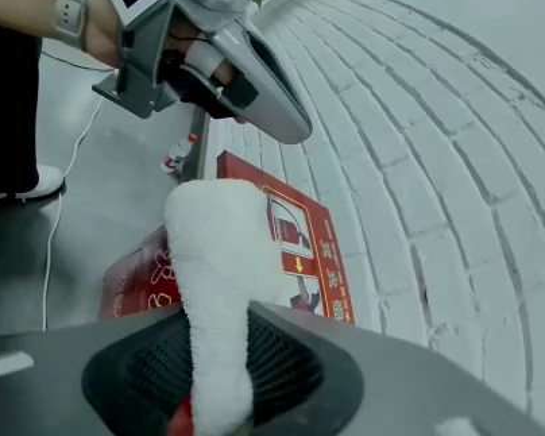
**Question:** What is the distance between the camera and the white cloth @ [213, 270]? Measure in cm. Answer in JSON.
**Answer:** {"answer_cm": 9.2}

**Question:** Which one is deeper in the image, the spot at [390, 173] or the spot at [196, 226]? Answer in JSON.
**Answer:** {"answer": "spot at [390, 173]"}

**Question:** Is the spot at [42, 216] or is the spot at [100, 78] the farther one from the camera? Answer in JSON.
**Answer:** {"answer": "spot at [100, 78]"}

**Question:** I'd like the distance from the camera to the spot at [92, 176]. Measure in cm. Answer in JSON.
**Answer:** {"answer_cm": 51.2}

**Question:** How far away does the spot at [77, 298] sit from the point where this was shot? Measure in cm. Answer in JSON.
**Answer:** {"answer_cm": 37.8}

**Question:** Estimate how far the spot at [196, 226] lies from the white cloth @ [213, 270] in the physical scene. Measure in cm. Answer in JSON.
**Answer:** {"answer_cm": 2.3}

**Question:** Looking at this photo, what's the depth of the spot at [138, 50]? Measure in cm. Answer in JSON.
**Answer:** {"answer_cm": 7.3}

**Question:** The spot at [100, 78] is how far from the spot at [390, 173]? Measure in cm. Answer in JSON.
**Answer:** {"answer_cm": 121.9}

